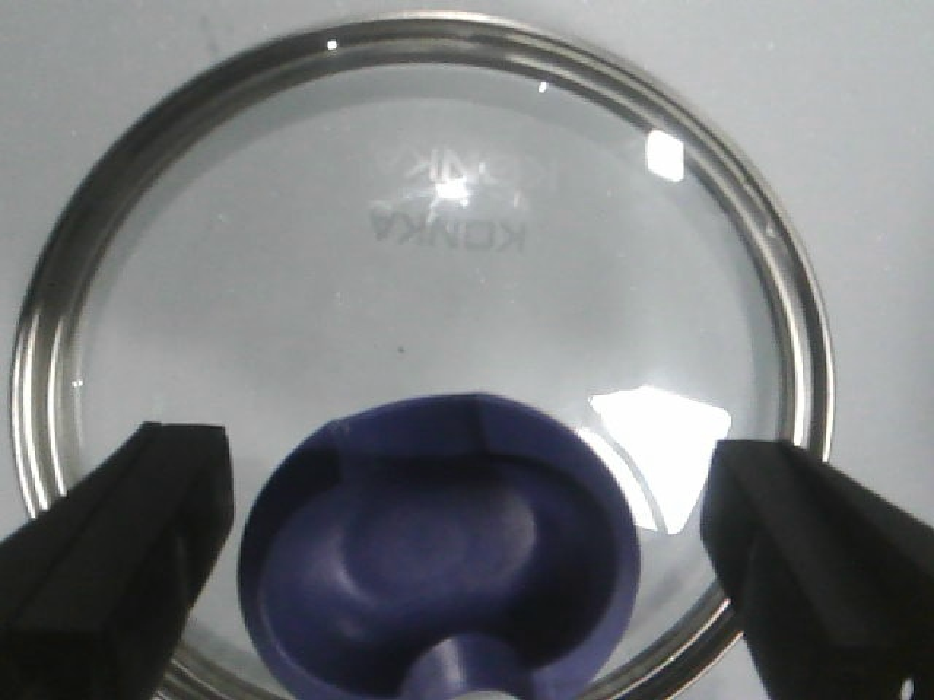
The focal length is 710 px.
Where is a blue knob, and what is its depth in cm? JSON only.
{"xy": [440, 560], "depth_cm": 11.7}
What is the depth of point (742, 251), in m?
0.160
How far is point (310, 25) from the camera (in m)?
0.141
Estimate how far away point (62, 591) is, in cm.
7.1
